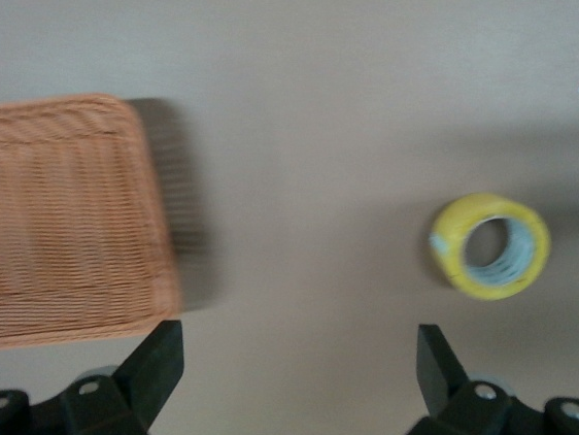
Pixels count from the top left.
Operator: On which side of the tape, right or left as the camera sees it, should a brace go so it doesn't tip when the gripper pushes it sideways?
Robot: Right
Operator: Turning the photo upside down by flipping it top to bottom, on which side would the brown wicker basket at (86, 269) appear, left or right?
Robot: Left
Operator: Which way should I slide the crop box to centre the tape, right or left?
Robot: Right
